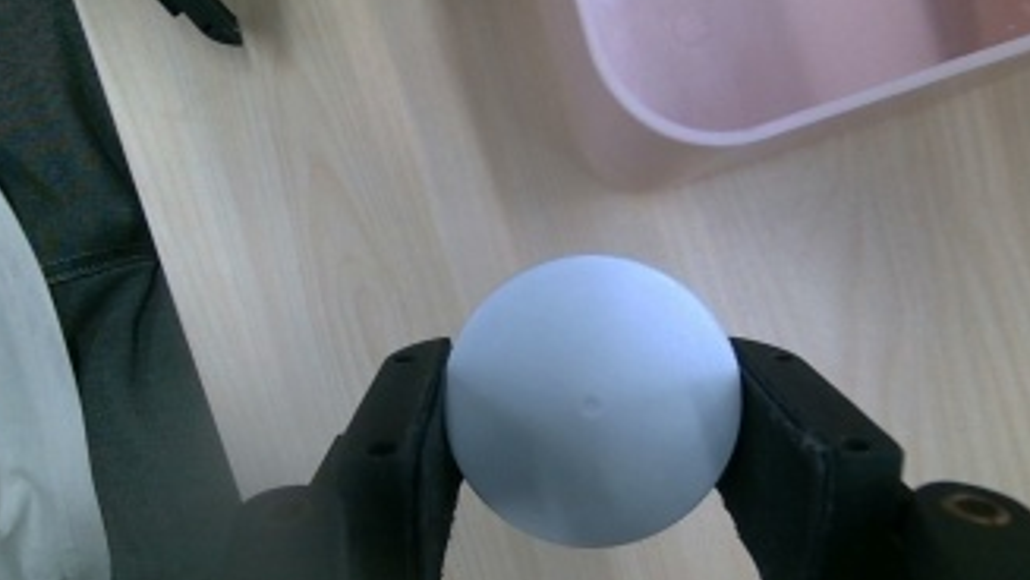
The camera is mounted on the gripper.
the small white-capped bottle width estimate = 39 millimetres.
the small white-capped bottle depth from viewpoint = 89 millimetres.
